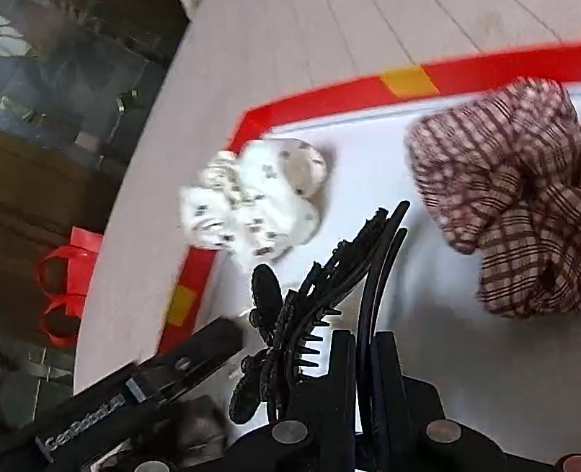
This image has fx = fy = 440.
depth to point (530, 99) (cm)	12.4
range point (12, 109) to point (530, 99) (cm)	99.0
point (513, 15) z distance from camera (cm)	17.8
distance camera to point (212, 260) (cm)	28.8
